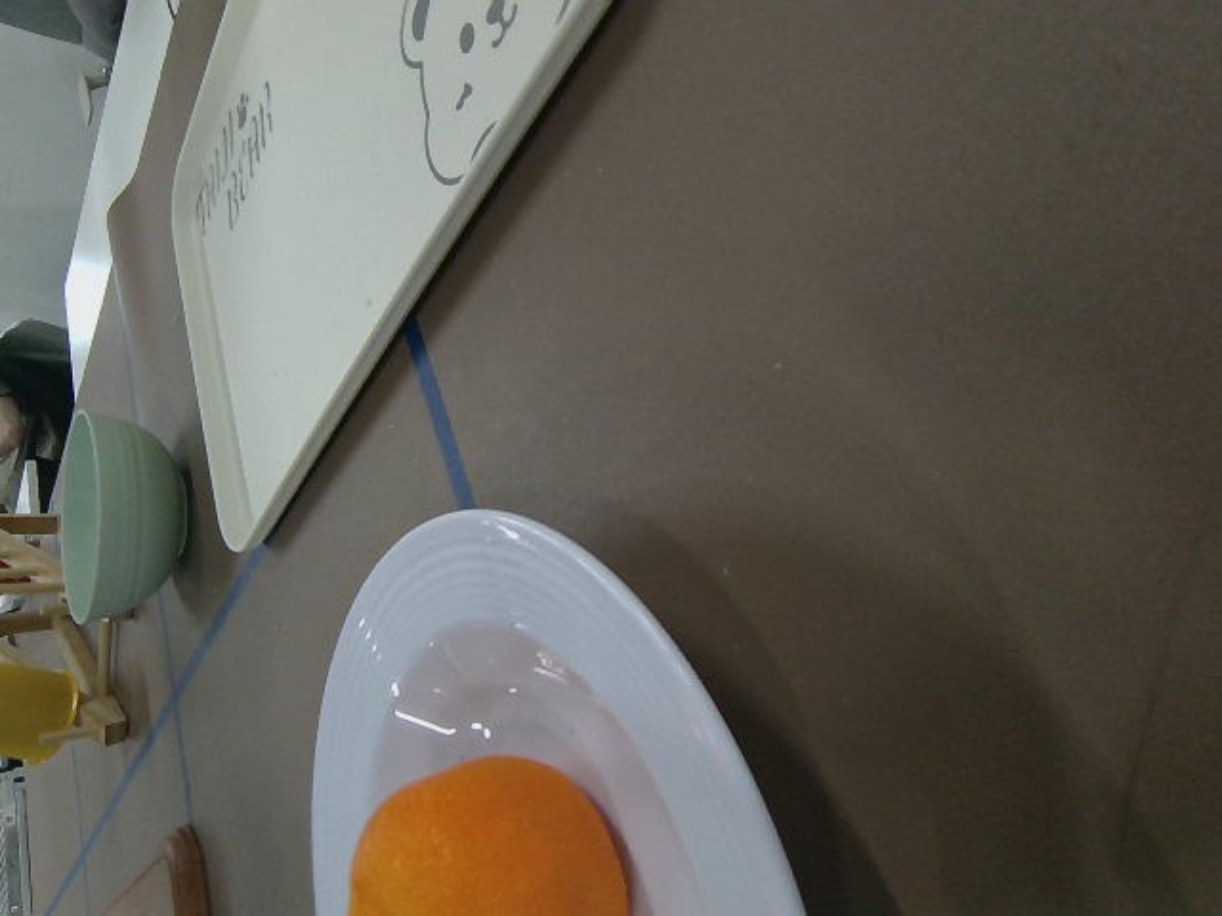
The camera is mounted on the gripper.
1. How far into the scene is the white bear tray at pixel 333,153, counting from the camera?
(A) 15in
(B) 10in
A
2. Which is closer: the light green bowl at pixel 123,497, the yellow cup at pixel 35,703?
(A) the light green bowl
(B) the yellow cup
A
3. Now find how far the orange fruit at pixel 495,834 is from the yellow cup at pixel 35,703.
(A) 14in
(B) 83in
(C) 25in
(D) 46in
C
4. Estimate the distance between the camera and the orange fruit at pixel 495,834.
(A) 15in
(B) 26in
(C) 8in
C
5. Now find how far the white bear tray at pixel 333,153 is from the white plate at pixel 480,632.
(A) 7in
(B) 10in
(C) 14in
B
